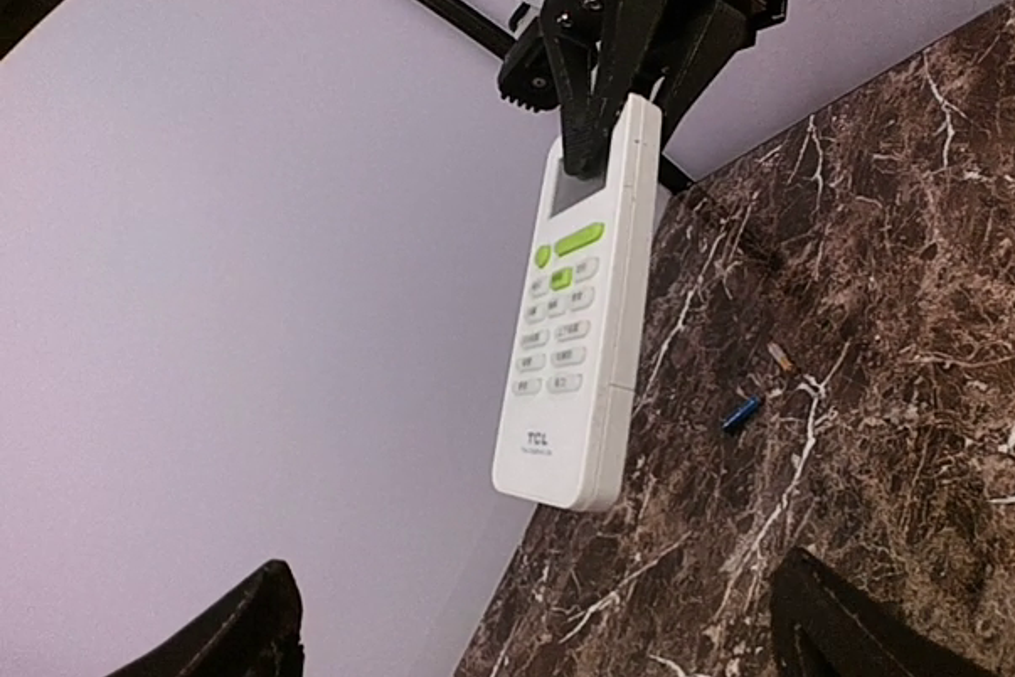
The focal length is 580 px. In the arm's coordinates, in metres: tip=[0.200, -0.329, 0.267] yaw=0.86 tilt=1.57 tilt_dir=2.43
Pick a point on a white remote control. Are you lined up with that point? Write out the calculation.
White remote control: at (566, 411)
Where the gripper would land, going straight down: below the image
Offset right in the image ≈ -0.003 m
Offset up in the image ≈ 0.073 m
Image right, in the arm's axes = (cos(yaw), sin(yaw)) = (cos(0.86), sin(0.86)) = (0.652, 0.758)
Image up, in the arm's axes = (-sin(yaw), cos(yaw)) = (-0.758, 0.652)
Move = offset right × image right + offset up × image up = -0.003 × (0.652, 0.758) + 0.073 × (-0.758, 0.652) = (-0.057, 0.045) m
Goal = tip + move = (0.200, -0.329) + (-0.057, 0.045) = (0.143, -0.284) m
Length of the move = √((-0.057)² + 0.045²) = 0.073 m
Lined up (within 0.02 m)? 0.073 ≥ 0.02, so no
